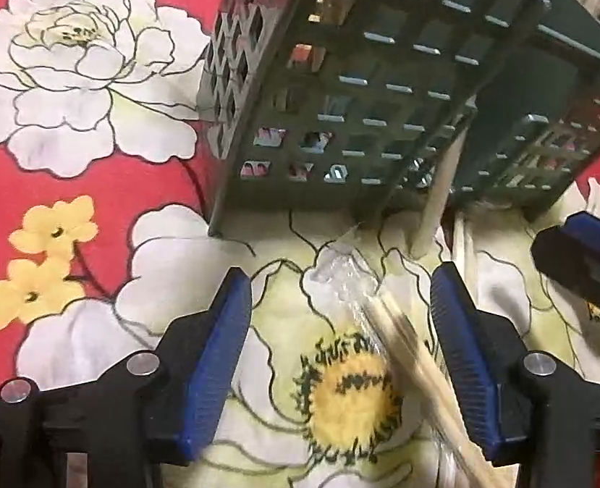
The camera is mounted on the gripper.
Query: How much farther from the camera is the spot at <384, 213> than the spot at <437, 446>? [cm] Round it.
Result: 4 cm.
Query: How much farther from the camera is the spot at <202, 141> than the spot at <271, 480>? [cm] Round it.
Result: 5 cm.
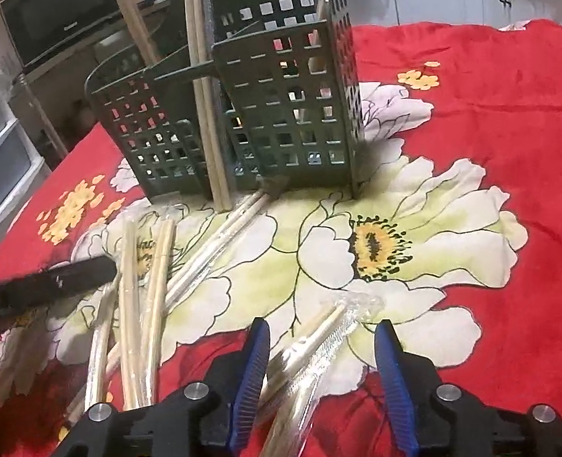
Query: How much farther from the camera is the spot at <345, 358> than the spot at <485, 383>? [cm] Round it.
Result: 3 cm.
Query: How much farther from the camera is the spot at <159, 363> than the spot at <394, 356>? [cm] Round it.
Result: 6 cm.
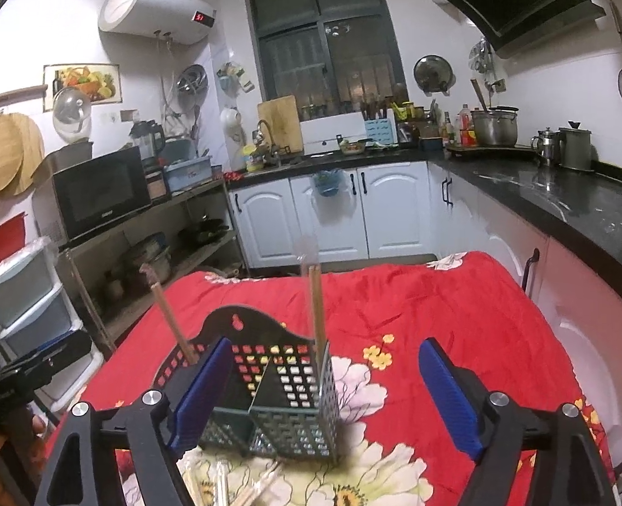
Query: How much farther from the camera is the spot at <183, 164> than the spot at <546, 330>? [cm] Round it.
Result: 112 cm.
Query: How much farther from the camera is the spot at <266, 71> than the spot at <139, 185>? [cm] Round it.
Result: 108 cm.
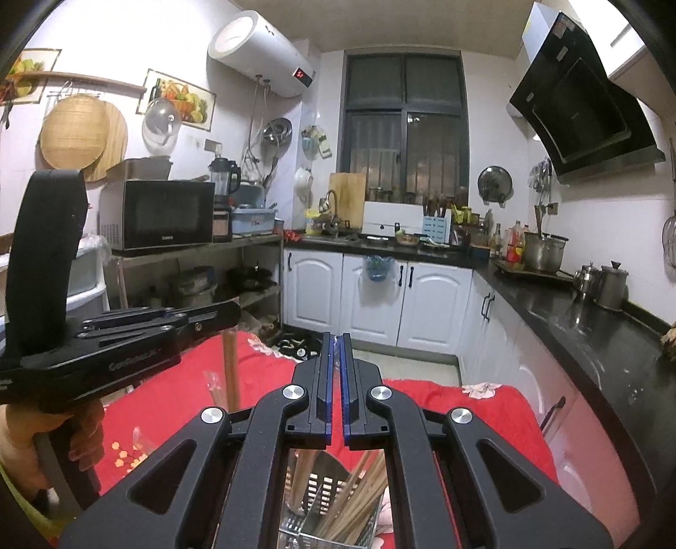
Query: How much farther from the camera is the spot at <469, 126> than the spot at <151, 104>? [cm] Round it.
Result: 79 cm.
